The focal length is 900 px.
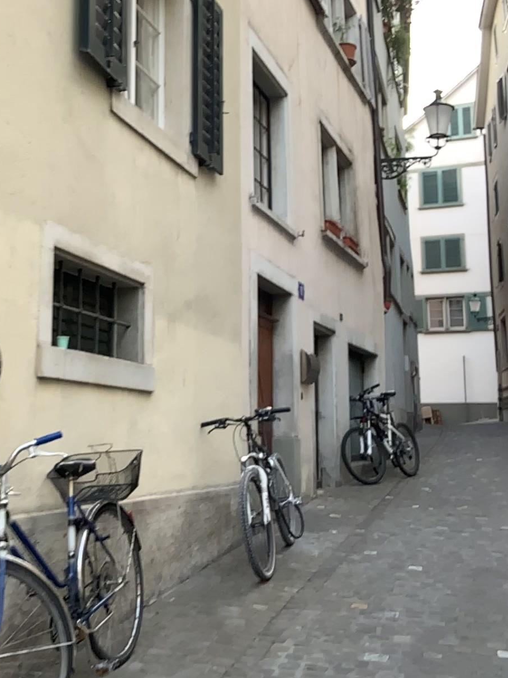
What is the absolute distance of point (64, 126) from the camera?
4.39m

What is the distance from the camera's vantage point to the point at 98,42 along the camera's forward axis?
4.67 meters

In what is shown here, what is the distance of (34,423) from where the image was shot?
404 centimetres

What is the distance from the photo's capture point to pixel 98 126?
15.6 ft

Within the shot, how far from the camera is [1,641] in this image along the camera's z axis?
370 centimetres

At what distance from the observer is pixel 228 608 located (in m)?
4.89

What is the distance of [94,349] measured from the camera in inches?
187

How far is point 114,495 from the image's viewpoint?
4408 millimetres
